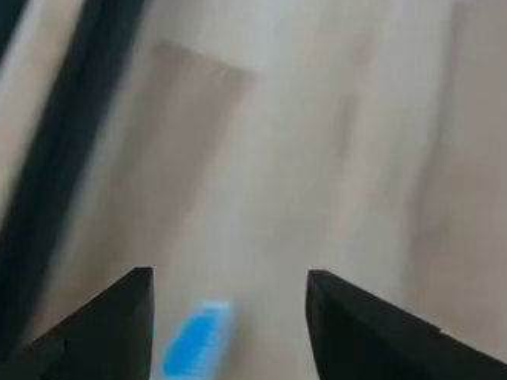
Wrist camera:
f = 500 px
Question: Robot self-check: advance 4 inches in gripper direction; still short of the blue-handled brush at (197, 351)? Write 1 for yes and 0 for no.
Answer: 0

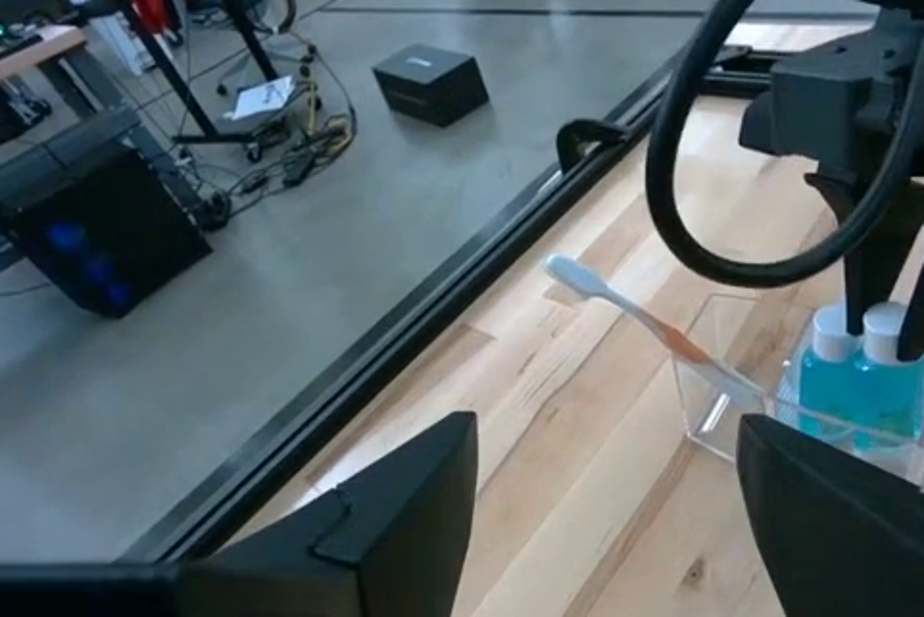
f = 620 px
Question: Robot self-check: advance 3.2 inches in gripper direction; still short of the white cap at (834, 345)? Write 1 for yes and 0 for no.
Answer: 1

